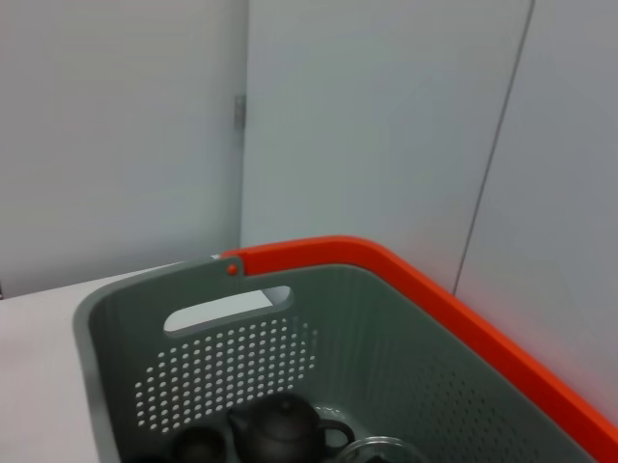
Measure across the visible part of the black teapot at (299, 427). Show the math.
True size ~ 10.5 cm
Opposite edges: (232, 427), (350, 427)
Size in the image = 350 - 232 = 118 px
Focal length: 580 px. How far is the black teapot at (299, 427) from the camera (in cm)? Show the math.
Depth = focal length * true size / size in the image = 580 * 10.5 / 118 = 51.6 cm
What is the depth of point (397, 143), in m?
0.501
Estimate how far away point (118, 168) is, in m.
0.715
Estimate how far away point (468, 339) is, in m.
0.431
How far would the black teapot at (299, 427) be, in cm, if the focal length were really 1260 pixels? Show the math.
Depth = focal length * true size / size in the image = 1260 * 10.5 / 118 = 112.1 cm
